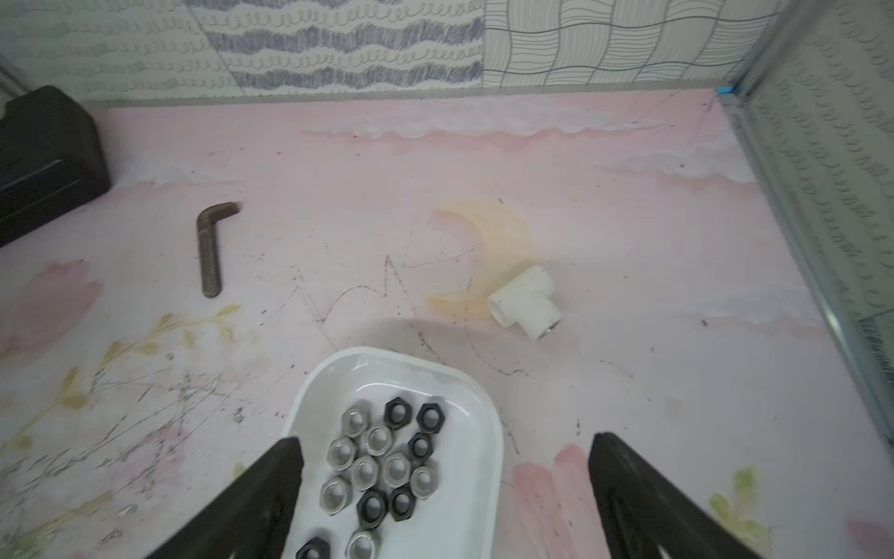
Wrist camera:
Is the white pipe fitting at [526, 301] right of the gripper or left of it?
I'd say right.
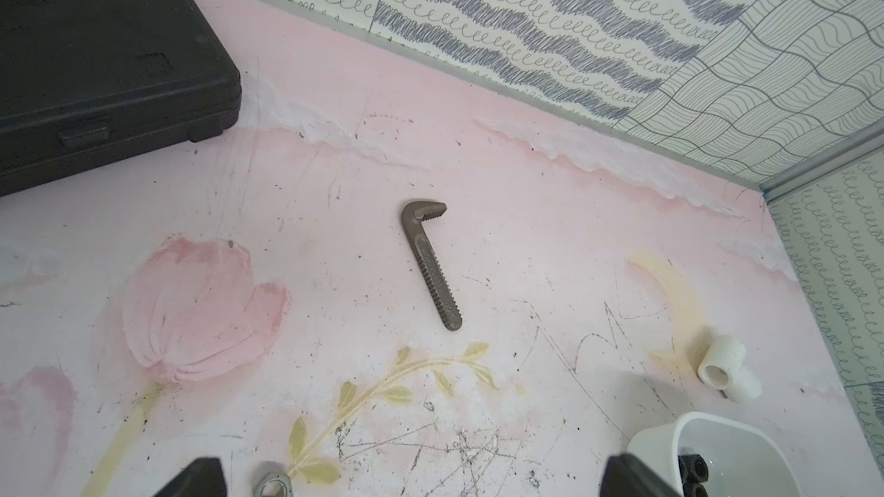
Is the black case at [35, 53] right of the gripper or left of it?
I'd say left.
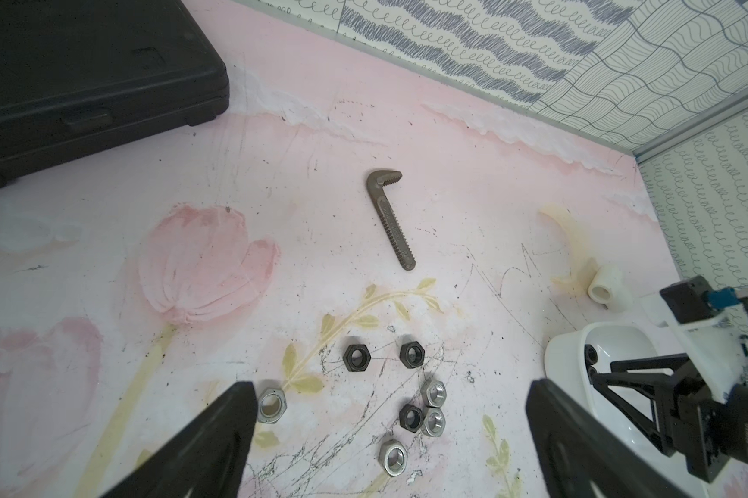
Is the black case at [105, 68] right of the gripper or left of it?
I'd say left.
